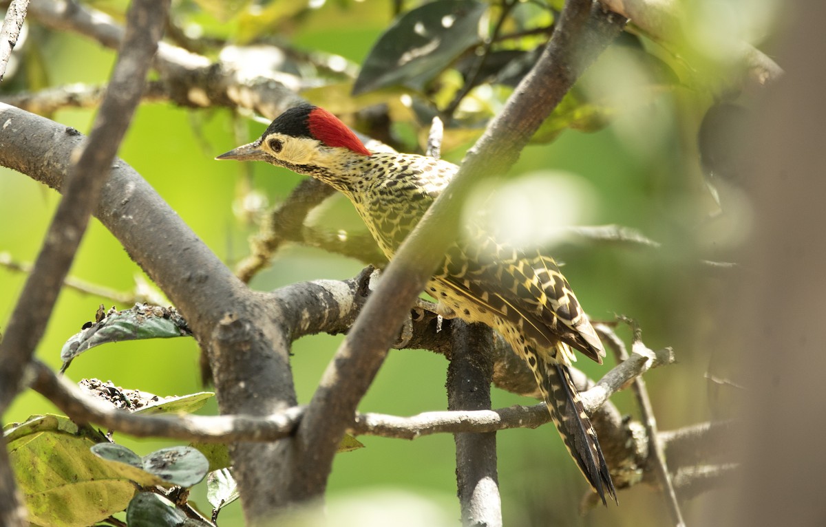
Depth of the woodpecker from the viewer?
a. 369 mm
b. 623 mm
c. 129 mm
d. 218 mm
b. 623 mm

